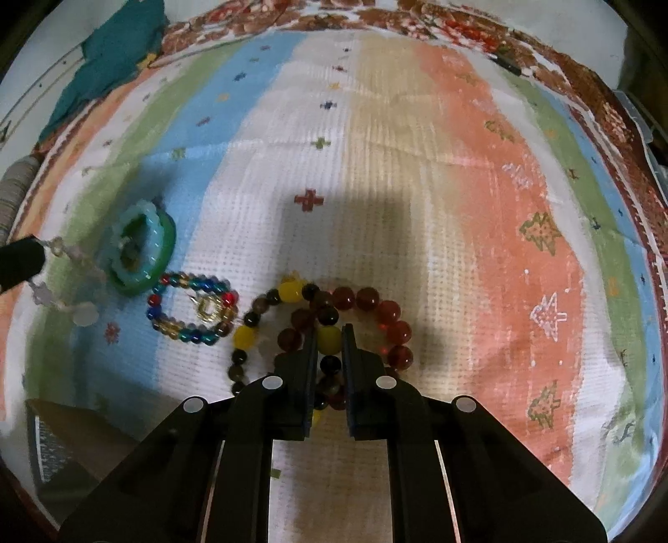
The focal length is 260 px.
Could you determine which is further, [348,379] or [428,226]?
[428,226]

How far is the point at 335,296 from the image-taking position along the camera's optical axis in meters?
0.14

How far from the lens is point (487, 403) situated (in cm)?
12.0

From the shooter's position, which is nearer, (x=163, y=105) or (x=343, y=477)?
(x=343, y=477)

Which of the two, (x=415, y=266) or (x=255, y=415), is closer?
(x=255, y=415)

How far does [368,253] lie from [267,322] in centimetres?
7.2

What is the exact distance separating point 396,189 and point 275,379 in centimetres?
14.7

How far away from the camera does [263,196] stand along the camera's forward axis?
6.77 inches

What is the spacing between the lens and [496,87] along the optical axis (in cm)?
26.7

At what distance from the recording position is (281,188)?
0.17 meters

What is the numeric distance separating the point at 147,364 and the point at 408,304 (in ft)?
0.57

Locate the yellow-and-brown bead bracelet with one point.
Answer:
(244, 338)

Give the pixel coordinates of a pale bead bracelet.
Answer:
(69,288)

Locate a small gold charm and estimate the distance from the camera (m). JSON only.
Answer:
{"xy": [208, 308], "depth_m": 0.144}

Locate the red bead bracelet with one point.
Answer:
[388,313]

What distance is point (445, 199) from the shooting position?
0.554ft

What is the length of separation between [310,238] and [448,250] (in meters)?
0.09

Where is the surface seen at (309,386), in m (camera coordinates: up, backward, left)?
(-0.037, -0.077, 0.008)

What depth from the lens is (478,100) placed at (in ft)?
0.78

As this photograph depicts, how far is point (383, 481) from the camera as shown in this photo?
0.10 m

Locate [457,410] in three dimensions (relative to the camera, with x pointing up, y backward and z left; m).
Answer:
(-0.041, -0.062, -0.037)
